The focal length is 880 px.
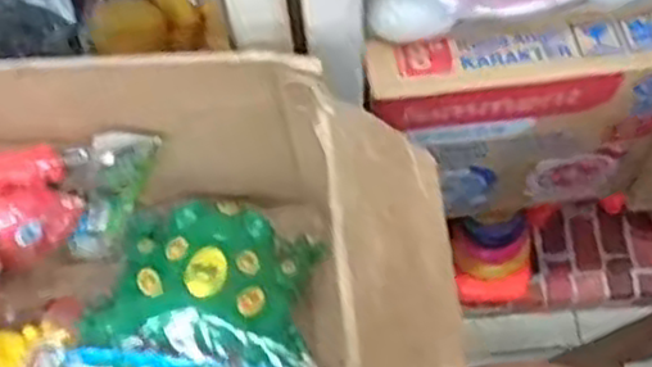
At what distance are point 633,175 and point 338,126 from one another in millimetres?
445

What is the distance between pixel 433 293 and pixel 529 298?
2.668 ft

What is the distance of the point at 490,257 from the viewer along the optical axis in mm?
1236

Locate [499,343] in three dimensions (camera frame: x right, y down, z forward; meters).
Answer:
(0.281, 0.255, 1.424)

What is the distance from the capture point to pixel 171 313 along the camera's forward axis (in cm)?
64.2

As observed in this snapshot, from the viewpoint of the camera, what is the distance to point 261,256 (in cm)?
70.4

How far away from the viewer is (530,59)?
0.715 metres

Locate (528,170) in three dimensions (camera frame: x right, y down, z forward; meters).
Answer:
(0.197, -0.013, 0.844)

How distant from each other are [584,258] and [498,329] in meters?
0.185

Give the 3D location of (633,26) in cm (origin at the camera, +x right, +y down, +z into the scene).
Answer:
(26.0, -13.2, 71.8)

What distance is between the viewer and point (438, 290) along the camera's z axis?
0.596 m

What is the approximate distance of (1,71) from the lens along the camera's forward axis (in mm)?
578

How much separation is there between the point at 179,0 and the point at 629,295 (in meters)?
0.875

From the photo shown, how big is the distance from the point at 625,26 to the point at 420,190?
9.94 inches

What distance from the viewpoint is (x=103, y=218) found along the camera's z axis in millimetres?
761

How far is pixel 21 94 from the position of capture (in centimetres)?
59.7

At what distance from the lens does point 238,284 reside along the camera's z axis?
66.4cm

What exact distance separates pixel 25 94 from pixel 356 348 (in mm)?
279
